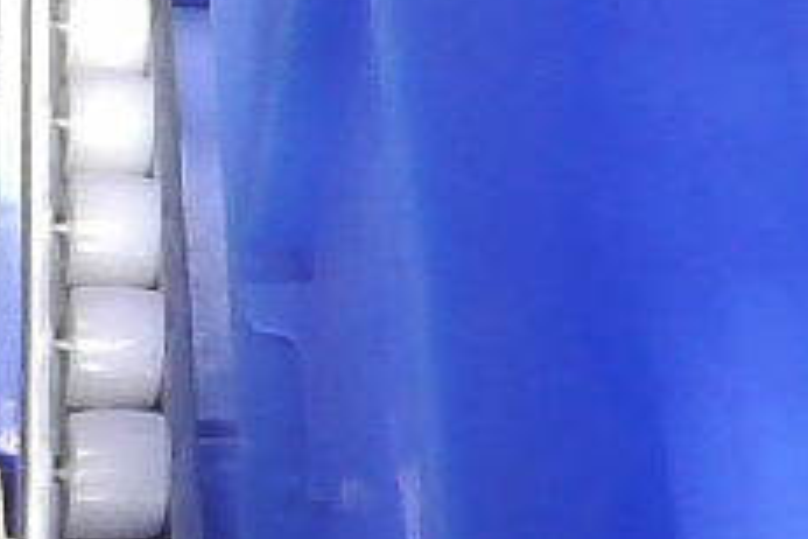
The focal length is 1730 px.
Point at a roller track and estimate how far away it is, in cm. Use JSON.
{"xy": [113, 453], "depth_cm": 40.7}
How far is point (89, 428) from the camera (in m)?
0.411
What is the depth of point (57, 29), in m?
0.483
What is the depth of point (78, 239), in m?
0.445
